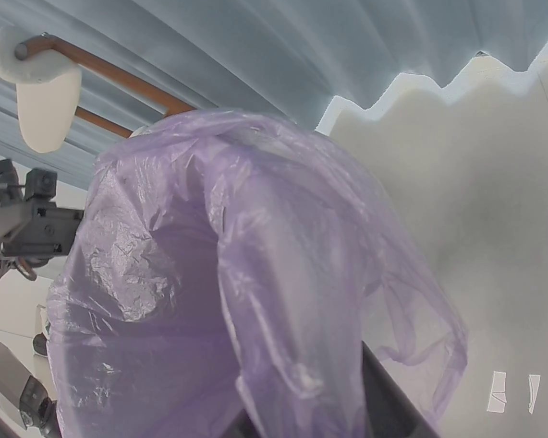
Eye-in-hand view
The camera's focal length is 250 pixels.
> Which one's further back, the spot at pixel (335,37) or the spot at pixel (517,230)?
My answer is the spot at pixel (335,37).
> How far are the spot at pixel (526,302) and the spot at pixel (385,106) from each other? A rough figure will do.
It's about 21 inches.
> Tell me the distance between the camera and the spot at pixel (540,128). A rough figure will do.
Roughly 10 inches from the viewpoint.
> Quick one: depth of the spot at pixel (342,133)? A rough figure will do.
Maybe 25 inches.
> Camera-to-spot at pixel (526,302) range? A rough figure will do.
Maybe 10 inches.
